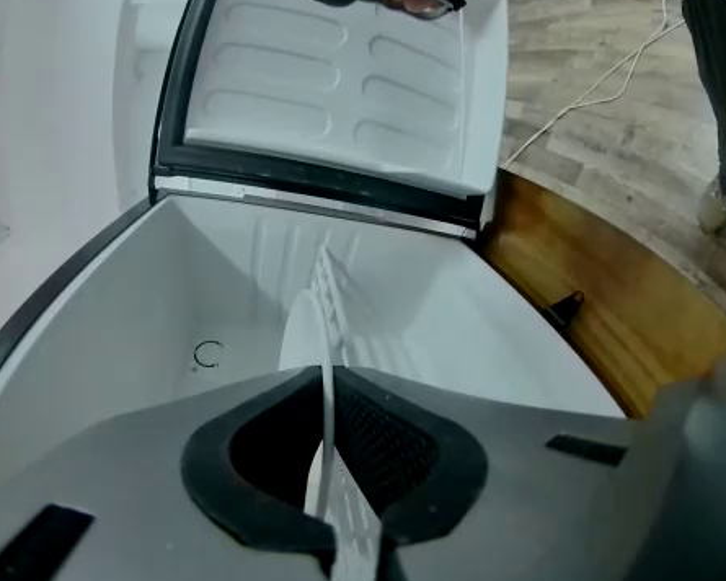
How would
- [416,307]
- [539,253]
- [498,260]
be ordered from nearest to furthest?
[539,253] < [498,260] < [416,307]

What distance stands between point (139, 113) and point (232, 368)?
255.7cm

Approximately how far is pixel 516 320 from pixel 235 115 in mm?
437

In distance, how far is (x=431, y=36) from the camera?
26.5cm

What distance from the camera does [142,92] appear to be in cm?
117.9

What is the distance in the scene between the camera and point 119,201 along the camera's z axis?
1.38m

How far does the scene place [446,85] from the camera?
1.003 ft

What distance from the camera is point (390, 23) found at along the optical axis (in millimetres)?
236

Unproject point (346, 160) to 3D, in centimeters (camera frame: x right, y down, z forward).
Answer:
(-1.7, -16.1, 27.9)

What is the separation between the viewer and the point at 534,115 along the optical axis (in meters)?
1.02

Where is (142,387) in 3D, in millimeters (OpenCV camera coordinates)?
(-208, 106, 182)

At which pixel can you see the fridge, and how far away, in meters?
(178,309), 0.282 meters

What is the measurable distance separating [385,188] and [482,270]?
19.5 cm

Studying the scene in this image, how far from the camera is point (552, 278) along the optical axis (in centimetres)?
33.7

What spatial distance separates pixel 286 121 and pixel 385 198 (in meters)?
0.17

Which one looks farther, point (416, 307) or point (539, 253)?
point (416, 307)

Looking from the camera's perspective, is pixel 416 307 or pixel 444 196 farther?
pixel 416 307

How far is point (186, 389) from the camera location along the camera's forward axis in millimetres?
287
